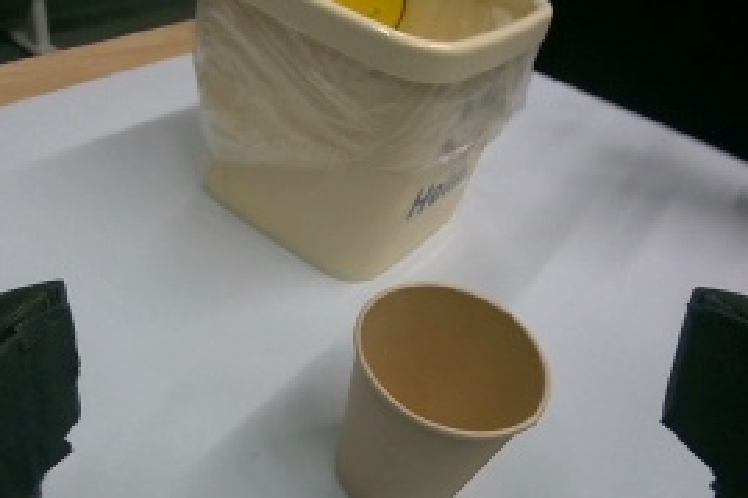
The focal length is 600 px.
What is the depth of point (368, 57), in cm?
26.7
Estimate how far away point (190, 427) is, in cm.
26.7
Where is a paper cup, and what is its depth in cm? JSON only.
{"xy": [440, 399], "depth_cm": 27.4}
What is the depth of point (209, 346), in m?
0.305
